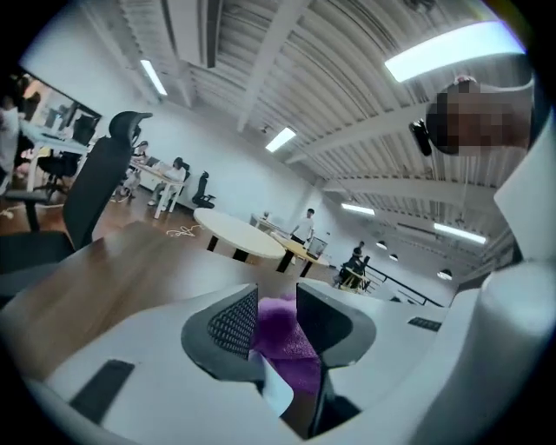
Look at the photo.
Q: I need to know which is nearer the camera, point (336, 182) or point (189, 171).
A: Point (189, 171)
Q: Where along the depth axis is point (197, 145), counting from the camera?
A: 285 cm
Q: Depth of point (361, 160) from the viewer?
A: 237 cm
Q: Point (326, 104) is how far from the camera?
A: 156 cm
Q: What is the depth value of point (345, 235)?
A: 512 cm
Q: Next, the distance between point (321, 173) and point (345, 235).
A: 281 cm
Q: Please determine how far apart point (361, 160) and point (189, 171) are.
A: 410 cm
Q: How far does point (321, 173) lie from the point of view of this shot?
A: 397 cm
